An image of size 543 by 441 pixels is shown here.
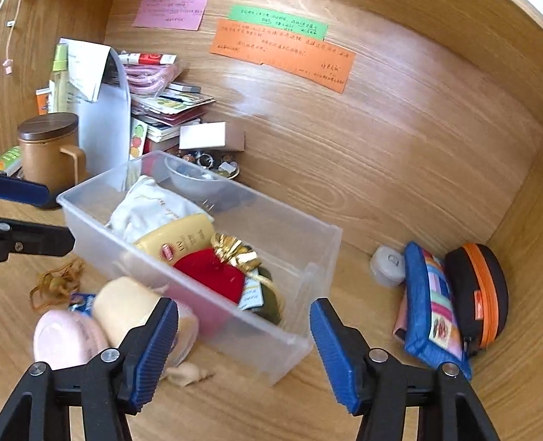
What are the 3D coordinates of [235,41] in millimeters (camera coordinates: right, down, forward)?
(-45, -268, 322)

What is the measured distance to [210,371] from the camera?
0.19 metres

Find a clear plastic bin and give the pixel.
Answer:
(289, 339)

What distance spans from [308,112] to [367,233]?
20.4 cm

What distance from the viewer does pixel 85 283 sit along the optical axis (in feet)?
0.68

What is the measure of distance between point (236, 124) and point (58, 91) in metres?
0.29

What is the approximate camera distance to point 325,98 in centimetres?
33.1

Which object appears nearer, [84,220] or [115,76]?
[84,220]

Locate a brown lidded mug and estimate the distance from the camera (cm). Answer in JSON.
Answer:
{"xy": [51, 148], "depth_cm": 21.7}

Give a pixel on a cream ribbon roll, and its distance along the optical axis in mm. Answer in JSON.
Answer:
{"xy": [123, 305], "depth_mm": 152}

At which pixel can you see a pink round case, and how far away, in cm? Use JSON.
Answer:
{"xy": [64, 339], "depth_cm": 11.4}

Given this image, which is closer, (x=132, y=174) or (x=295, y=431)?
(x=295, y=431)

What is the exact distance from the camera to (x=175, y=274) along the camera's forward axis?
171 millimetres

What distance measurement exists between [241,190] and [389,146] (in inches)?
8.43

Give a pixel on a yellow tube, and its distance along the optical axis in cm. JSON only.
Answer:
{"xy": [178, 239], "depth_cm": 24.5}

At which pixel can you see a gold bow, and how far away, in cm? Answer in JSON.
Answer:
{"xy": [237, 253], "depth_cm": 22.7}

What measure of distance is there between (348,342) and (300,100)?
0.34 meters

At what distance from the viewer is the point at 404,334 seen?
27.2 cm

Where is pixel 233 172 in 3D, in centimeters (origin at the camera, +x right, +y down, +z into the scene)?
(-5.3, -6.9, 37.0)

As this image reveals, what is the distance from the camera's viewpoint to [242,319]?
0.16m

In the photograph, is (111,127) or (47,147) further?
(111,127)

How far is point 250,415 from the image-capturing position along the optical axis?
16.6cm

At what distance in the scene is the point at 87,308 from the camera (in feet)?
0.59
